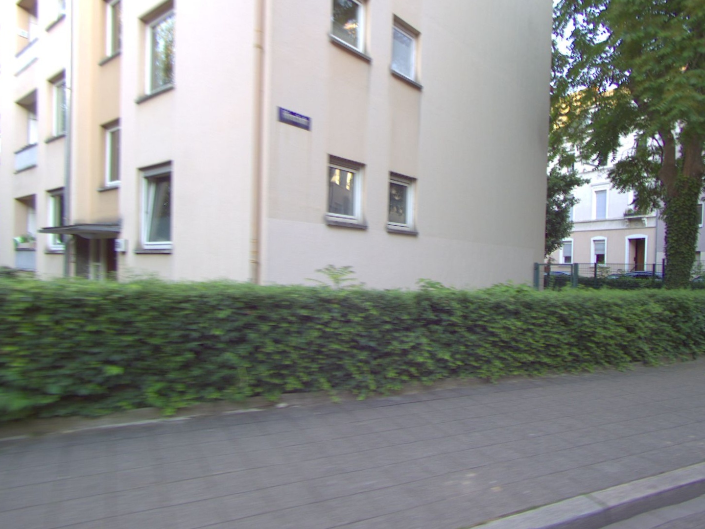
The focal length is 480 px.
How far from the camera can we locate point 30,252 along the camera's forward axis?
13508 millimetres

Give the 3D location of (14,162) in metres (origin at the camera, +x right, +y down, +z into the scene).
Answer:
(-10.03, -2.91, 14.41)

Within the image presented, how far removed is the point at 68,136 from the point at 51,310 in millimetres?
9297

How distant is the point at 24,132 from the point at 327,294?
14449 millimetres

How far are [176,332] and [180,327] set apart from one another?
0.05 meters

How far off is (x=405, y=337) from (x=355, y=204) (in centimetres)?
351

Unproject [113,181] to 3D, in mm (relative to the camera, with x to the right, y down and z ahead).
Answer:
(-5161, -1716, 10474)

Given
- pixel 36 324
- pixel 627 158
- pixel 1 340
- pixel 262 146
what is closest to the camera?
pixel 1 340

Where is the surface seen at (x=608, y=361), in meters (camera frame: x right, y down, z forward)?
(3.74, 1.36, 7.01)

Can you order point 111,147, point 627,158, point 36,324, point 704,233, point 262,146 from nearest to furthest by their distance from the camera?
point 36,324, point 262,146, point 111,147, point 627,158, point 704,233

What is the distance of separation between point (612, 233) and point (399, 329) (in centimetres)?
3388

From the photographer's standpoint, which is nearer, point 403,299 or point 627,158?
point 403,299

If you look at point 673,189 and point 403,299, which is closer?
point 403,299

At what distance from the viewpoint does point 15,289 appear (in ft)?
12.4

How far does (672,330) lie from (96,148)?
1225 cm

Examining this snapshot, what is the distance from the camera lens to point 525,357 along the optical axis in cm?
641

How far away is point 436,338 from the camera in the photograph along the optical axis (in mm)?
5842

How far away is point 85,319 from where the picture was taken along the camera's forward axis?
13.2 ft

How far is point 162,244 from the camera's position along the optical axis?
8868 millimetres

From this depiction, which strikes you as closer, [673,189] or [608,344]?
[608,344]

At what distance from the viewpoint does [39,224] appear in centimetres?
1284

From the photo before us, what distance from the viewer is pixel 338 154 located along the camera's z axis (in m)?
8.08

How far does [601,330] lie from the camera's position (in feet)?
23.0
